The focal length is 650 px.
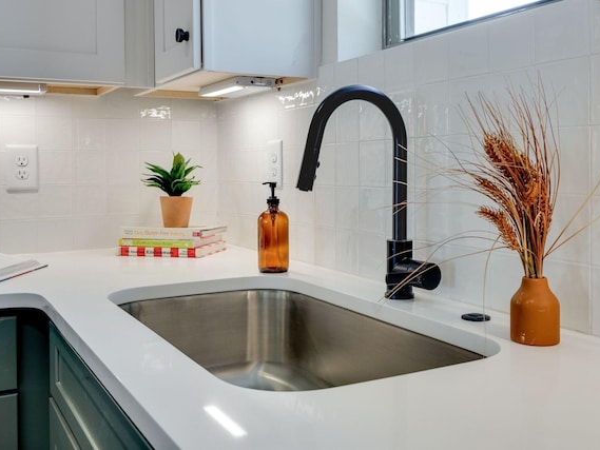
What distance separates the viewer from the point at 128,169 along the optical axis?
7.05ft

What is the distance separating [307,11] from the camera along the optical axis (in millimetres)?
1673

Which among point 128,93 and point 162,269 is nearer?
point 162,269

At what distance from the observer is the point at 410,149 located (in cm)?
137

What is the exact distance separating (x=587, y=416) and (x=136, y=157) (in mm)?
1756

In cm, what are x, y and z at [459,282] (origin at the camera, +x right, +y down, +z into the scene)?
(31, 11, 126)

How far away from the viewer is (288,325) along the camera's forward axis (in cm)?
153

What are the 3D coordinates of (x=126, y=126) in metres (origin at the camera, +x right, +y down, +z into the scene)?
(-0.57, -0.32, 2.14)

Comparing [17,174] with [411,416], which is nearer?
[411,416]

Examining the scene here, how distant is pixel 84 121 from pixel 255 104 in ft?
1.81

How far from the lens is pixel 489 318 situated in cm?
111

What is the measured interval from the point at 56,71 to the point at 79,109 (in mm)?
337

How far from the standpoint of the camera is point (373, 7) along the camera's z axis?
167 centimetres

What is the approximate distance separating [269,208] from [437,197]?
0.49 metres

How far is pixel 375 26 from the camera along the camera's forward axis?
65.9 inches

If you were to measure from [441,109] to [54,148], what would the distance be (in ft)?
4.20

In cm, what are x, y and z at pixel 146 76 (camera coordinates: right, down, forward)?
(-44, -43, 187)

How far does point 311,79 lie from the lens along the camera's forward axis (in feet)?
5.59

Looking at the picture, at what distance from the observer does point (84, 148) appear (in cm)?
207

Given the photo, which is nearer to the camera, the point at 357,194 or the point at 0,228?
the point at 357,194

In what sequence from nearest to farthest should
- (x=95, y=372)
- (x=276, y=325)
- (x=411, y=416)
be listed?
1. (x=411, y=416)
2. (x=95, y=372)
3. (x=276, y=325)

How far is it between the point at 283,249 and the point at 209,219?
714 mm

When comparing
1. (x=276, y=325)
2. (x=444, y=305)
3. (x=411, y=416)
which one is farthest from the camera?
(x=276, y=325)
